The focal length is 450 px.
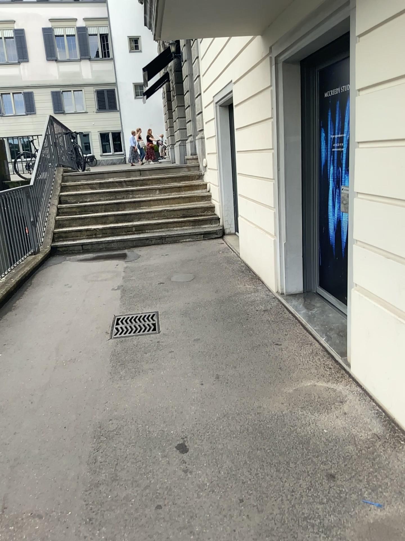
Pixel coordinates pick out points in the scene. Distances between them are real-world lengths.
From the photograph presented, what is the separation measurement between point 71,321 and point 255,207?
2.25 m

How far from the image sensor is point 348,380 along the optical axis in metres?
2.73

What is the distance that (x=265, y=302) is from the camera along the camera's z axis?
14.0ft

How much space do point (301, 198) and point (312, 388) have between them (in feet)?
6.79

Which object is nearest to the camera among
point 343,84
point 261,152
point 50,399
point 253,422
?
point 253,422

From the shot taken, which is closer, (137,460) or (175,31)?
(137,460)

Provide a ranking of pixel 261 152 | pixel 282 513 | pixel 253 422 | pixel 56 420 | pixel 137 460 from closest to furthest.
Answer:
pixel 282 513 → pixel 137 460 → pixel 253 422 → pixel 56 420 → pixel 261 152

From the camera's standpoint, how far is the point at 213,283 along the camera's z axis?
4988mm

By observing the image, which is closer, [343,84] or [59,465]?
[59,465]

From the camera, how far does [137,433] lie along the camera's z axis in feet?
7.85

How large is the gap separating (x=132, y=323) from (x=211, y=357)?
102cm

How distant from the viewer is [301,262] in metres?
4.34

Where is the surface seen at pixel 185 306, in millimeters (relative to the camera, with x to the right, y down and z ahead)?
(-154, 403, 4328)

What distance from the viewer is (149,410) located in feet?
8.54

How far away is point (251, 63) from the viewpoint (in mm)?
4594

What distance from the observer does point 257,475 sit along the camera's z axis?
201 cm

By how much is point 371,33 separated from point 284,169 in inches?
77.2

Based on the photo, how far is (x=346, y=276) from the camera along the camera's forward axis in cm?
367

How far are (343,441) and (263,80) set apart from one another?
130 inches

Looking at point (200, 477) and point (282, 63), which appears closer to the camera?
point (200, 477)

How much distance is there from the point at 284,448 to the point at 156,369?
1.18 metres

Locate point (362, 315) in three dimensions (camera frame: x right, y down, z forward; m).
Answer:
(0.93, 0.29, 2.60)

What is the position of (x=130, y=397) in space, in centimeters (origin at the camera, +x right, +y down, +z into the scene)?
(-44, 82, 276)
